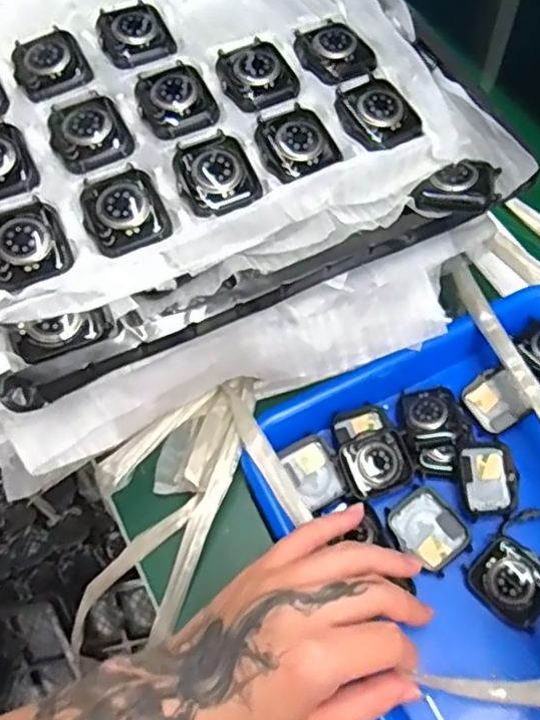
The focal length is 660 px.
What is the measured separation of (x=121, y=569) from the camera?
0.40m

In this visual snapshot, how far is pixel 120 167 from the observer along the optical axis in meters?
0.34

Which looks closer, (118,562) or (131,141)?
(131,141)

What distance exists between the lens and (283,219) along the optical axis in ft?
1.09

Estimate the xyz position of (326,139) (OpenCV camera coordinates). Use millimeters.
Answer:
(30, -116, 347)

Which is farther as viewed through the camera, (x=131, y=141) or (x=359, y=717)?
(x=131, y=141)

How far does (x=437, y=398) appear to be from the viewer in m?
0.41

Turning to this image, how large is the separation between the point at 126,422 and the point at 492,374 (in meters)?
0.23

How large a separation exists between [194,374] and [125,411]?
0.04m

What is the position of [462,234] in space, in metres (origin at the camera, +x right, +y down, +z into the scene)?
(0.114, -0.075, 0.384)

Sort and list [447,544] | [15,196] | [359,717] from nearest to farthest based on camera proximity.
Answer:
[359,717] → [15,196] → [447,544]

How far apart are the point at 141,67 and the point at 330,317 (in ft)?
0.56

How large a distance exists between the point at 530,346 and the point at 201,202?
0.761ft

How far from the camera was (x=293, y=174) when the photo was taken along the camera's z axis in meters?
0.34

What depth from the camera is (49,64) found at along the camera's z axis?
1.209 feet

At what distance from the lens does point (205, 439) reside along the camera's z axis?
39.6 cm

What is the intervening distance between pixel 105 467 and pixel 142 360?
0.11 meters

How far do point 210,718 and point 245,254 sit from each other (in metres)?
0.21

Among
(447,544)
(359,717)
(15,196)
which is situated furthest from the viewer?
(447,544)

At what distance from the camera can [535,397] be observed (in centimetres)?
37.8

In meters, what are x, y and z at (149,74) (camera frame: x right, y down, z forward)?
(-0.065, -0.155, 0.365)

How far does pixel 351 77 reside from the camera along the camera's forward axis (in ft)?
1.21
